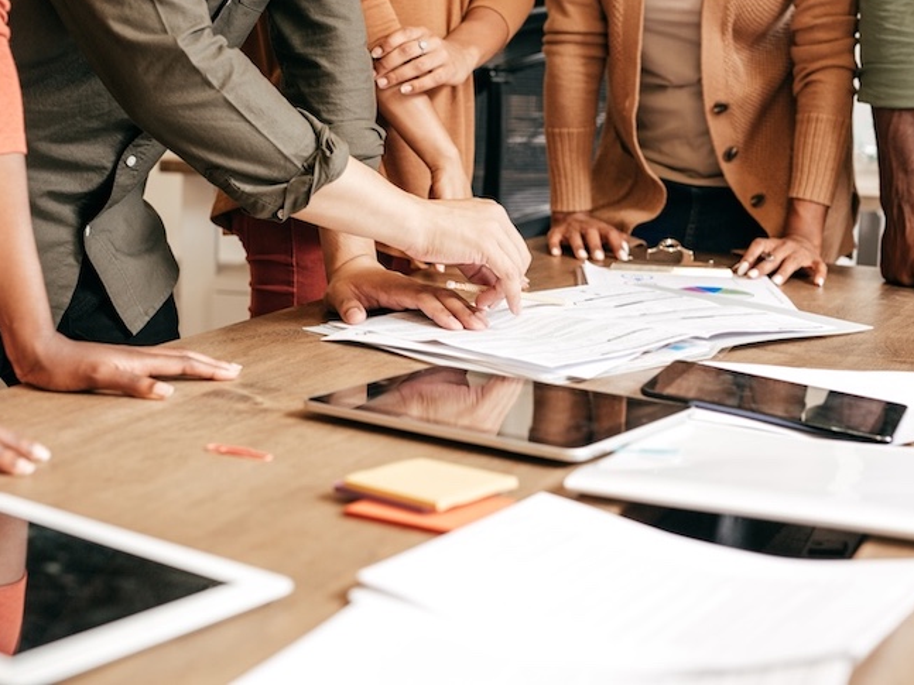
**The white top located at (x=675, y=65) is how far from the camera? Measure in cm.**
231 cm

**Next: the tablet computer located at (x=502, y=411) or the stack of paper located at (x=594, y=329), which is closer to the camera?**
The tablet computer

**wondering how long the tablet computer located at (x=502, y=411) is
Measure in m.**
0.25 m

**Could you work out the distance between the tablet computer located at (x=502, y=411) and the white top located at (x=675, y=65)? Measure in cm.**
113 cm

